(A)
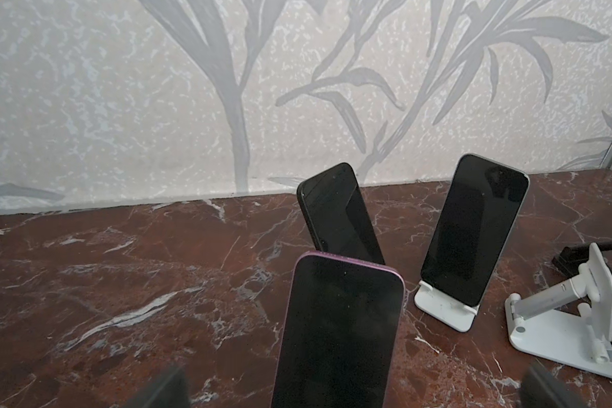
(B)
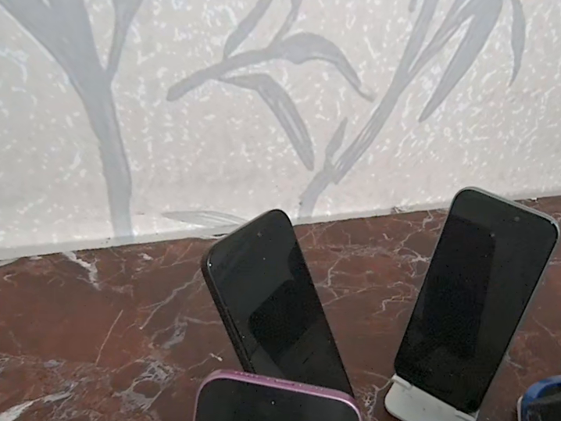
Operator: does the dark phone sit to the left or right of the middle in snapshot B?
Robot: right
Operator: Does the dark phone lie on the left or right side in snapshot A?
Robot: right
